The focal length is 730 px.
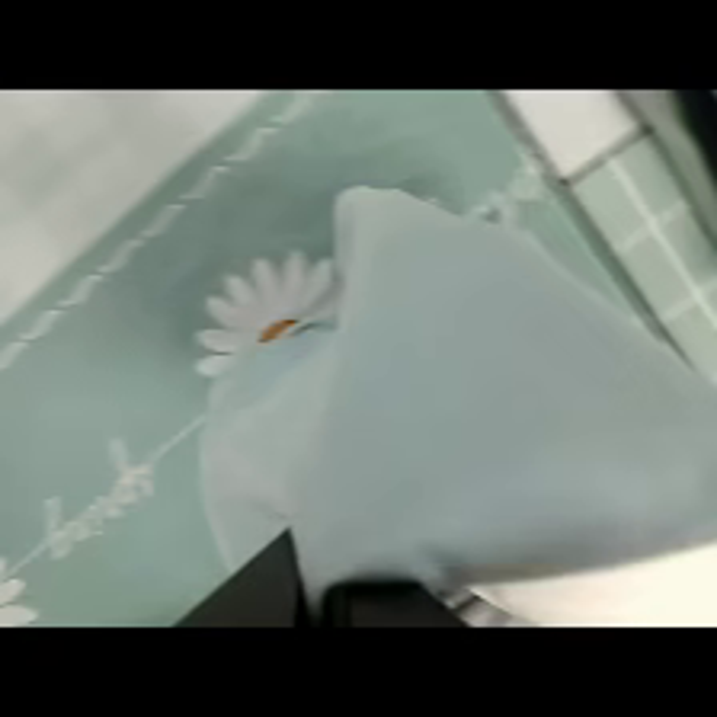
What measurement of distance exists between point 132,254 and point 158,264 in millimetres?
18

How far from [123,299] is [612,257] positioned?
307mm

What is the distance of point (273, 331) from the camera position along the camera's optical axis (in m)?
0.47

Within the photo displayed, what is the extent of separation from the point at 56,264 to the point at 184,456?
0.15 m

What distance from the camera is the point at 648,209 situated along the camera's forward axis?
433 mm

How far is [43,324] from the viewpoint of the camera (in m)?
0.49

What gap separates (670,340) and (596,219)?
87 millimetres

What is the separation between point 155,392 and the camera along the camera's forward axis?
1.598ft

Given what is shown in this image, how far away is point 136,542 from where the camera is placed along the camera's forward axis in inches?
19.96

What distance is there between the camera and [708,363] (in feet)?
1.46

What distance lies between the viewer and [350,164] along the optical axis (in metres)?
0.45

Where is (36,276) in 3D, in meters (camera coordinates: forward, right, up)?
(0.485, -0.181, 0.081)

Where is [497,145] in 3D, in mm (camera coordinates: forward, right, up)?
(436, 111, 151)

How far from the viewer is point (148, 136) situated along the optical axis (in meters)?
0.46

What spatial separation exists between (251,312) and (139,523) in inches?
6.53

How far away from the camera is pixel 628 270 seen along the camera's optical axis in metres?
0.44

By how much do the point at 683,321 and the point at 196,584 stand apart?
35.6 cm

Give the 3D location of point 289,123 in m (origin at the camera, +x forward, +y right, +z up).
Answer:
(0.448, -0.013, 0.168)
